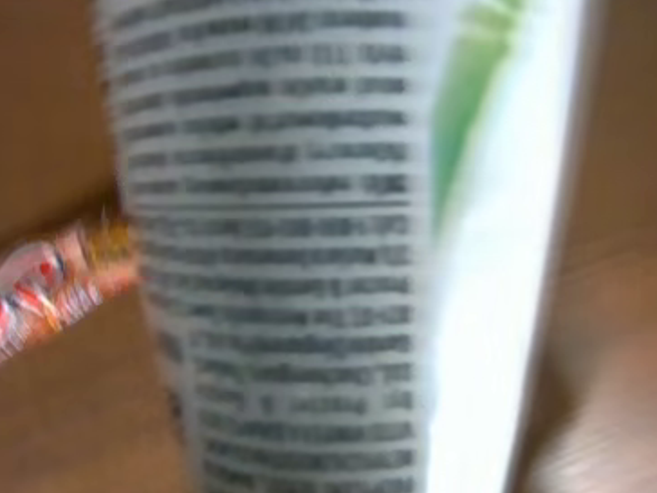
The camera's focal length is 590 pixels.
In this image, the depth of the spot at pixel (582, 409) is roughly 47 cm.
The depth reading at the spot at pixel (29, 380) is 33 cm.
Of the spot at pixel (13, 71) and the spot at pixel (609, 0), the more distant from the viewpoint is the spot at pixel (609, 0).
